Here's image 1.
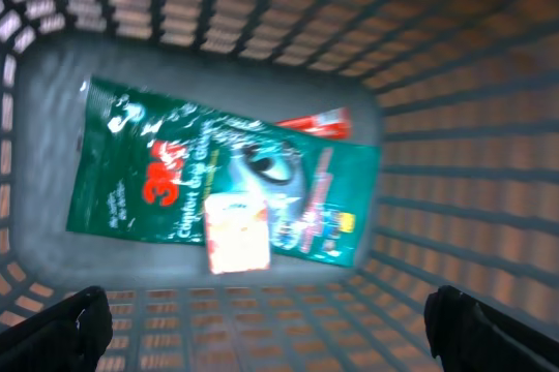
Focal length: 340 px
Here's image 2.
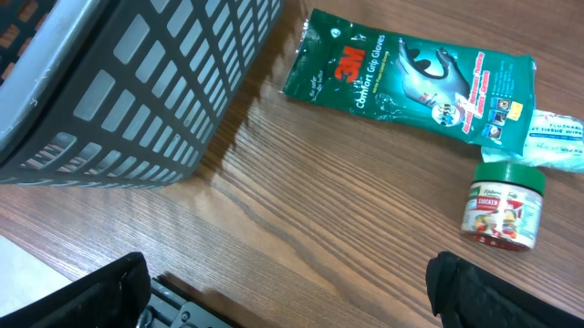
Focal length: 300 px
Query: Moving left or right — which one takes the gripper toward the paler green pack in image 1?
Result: left
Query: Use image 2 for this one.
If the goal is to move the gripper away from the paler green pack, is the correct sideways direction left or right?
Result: left
